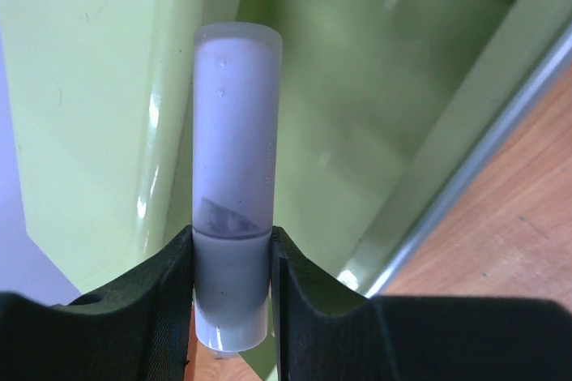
How much jaw opening does the pale tube require?
approximately 29 mm
How far does the pale tube extend at its longest?
approximately 116 mm
